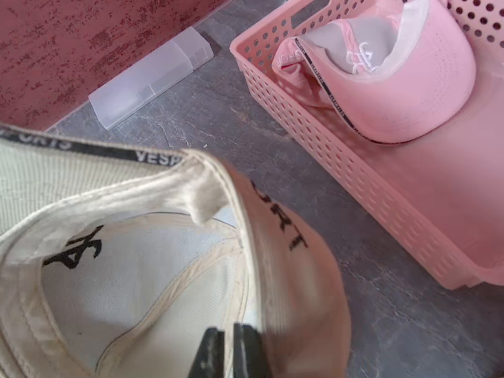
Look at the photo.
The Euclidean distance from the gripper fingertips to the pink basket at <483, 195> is 32.0 centimetres.
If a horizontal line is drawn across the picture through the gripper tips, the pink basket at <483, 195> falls above it.
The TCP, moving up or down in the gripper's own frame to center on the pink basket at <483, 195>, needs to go 6.5 centimetres down.
